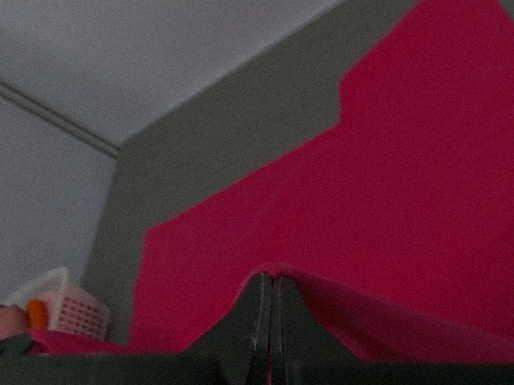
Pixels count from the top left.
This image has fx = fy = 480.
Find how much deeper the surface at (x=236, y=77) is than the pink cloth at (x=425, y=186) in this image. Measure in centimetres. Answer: 38.5 centimeters
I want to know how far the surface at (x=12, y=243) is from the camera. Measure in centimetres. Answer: 92.5 centimeters
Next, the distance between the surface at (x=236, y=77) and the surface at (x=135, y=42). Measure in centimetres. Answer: 18.7 centimeters
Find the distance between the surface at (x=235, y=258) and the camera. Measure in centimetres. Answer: 61.4 centimeters
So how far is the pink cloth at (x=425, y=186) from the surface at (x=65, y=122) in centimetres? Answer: 84.9 centimeters
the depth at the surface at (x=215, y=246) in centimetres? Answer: 65.9 centimeters
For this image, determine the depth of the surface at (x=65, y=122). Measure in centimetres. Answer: 106.2 centimeters
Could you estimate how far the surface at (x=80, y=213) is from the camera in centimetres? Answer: 104.2 centimeters
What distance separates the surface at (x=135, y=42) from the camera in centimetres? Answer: 85.8 centimeters
